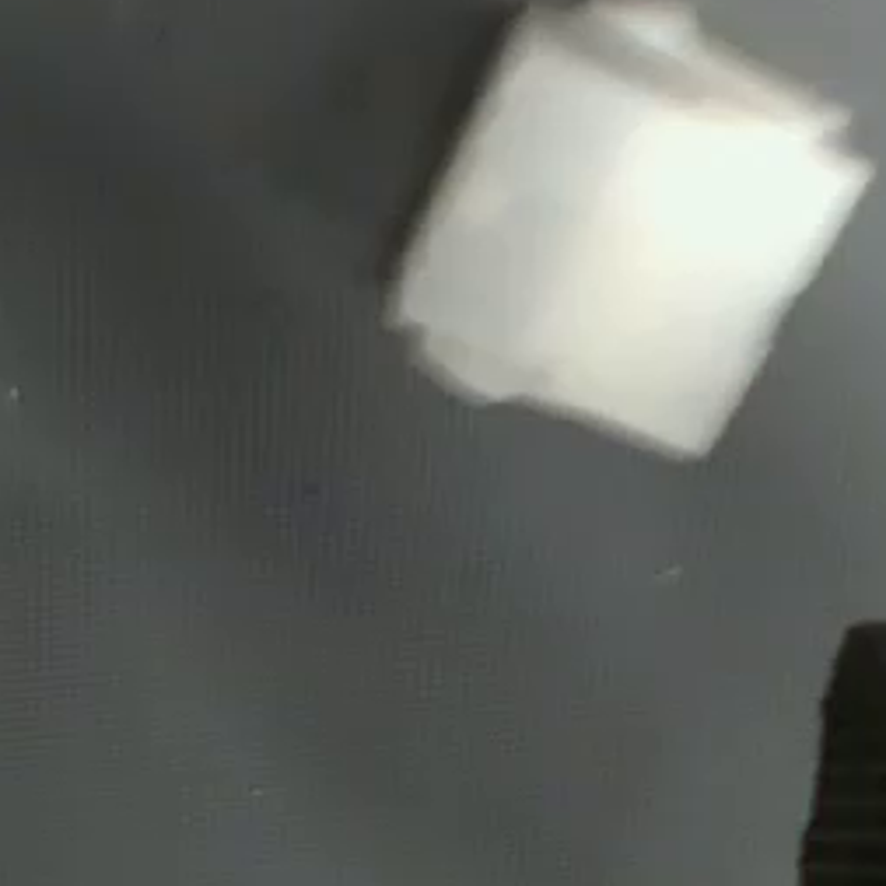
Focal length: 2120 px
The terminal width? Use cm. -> 2.7 cm.
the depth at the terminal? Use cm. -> 14.6 cm.
